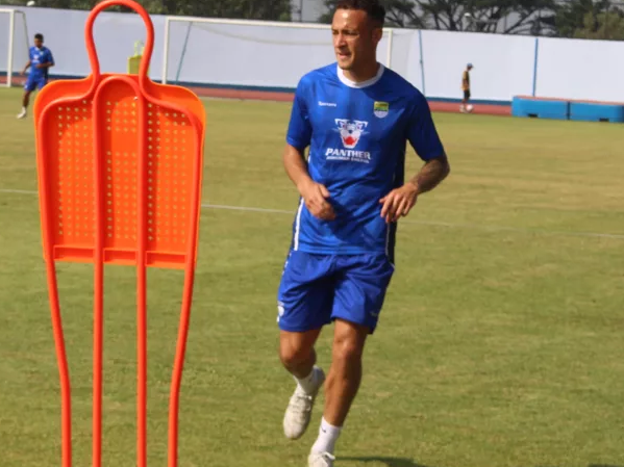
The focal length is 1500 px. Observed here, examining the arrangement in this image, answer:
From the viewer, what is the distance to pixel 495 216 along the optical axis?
17.0 m

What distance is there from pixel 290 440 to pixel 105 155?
2937 mm

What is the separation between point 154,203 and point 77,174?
245 millimetres

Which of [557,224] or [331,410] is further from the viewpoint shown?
[557,224]

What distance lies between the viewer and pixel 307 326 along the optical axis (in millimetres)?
6446

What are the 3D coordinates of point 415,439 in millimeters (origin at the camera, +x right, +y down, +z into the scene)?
(481, 962, 7021)

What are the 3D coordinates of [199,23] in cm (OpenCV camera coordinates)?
(-455, -851, 6080)

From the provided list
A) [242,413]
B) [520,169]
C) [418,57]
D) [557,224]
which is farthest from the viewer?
[418,57]

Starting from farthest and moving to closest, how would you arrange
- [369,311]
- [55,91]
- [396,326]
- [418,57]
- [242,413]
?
[418,57] → [396,326] → [242,413] → [369,311] → [55,91]

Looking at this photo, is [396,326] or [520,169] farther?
[520,169]

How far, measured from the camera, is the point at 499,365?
881 centimetres

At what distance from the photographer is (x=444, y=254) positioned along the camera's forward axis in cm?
1363

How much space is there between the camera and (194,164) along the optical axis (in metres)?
4.22

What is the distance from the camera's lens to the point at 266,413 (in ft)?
24.4

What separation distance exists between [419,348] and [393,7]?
231ft

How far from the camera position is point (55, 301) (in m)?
4.48

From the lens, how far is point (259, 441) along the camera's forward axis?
6875 millimetres

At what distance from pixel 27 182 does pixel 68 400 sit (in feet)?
47.7

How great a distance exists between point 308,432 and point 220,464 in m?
0.83

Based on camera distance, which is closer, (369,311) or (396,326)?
(369,311)

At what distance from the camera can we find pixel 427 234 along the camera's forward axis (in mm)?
15087

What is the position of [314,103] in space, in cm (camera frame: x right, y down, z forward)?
(1, -55, 637)

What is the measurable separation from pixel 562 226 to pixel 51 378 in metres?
9.30
